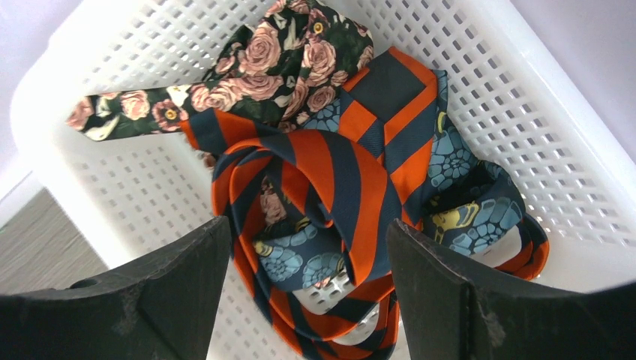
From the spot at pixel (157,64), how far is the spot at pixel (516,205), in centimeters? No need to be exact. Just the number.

26

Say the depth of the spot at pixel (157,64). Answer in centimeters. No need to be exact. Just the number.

23

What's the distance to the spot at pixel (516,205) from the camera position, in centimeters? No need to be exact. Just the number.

21

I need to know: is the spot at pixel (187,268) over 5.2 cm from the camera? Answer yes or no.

Yes

